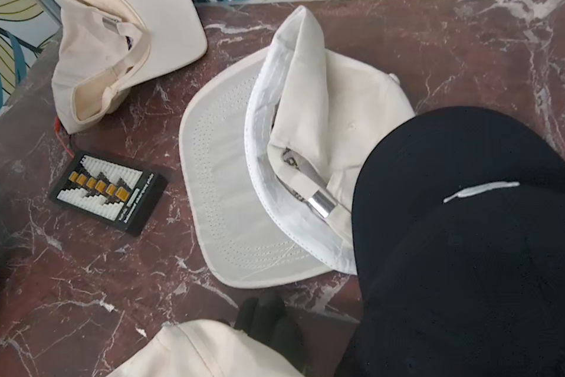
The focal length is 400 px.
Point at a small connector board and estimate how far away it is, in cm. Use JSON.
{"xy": [107, 188], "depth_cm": 44.0}
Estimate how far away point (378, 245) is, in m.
0.30
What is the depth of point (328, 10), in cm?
47.7
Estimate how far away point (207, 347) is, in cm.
26.3
